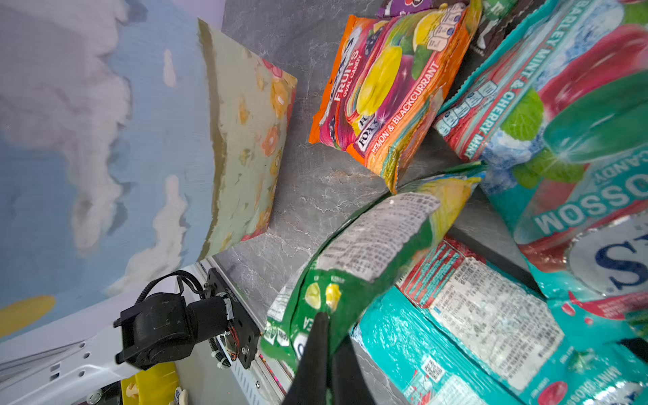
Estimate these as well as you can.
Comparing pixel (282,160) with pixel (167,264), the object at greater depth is pixel (282,160).
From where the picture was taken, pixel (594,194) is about 0.113 metres away.
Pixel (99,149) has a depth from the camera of 0.143 metres.
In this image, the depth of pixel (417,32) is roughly 0.164 metres.
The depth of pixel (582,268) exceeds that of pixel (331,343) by 0.045 metres.
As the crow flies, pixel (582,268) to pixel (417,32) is 0.167 metres.
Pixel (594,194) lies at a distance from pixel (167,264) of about 0.303 metres.
